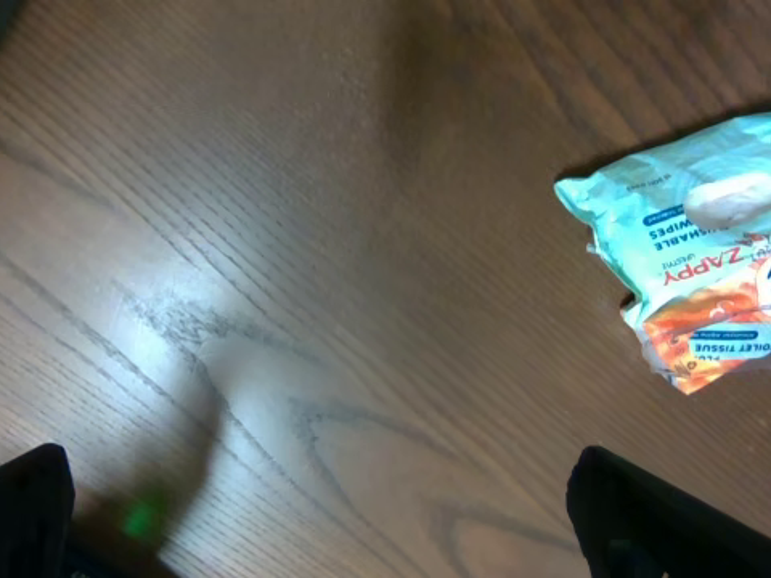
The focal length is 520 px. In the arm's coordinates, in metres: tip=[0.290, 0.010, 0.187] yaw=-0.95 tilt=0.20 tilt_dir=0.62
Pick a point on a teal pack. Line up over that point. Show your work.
Teal pack: pixel (665, 256)
Spot straight below the gripper: (319, 259)
Error right in the picture ≈ 0.162 m
Error up in the picture ≈ 0.013 m
Picture right, in the arm's axes = (cos(yaw), sin(yaw)) = (cos(-0.95), sin(-0.95)) = (0.582, -0.813)
Picture up, in the arm's axes = (-sin(yaw), cos(yaw)) = (0.813, 0.582)
Move = error right · picture right + error up · picture up = 0.162 · (0.582, -0.813) + 0.013 · (0.813, 0.582) = (0.105, -0.124) m
Goal = tip + move = (0.290, 0.010) + (0.105, -0.124) = (0.395, -0.114) m
Length of the move = √(0.105² + (-0.124)²) = 0.162 m
Already lined up (within 0.02 m)? 0.162 ≥ 0.02, so no
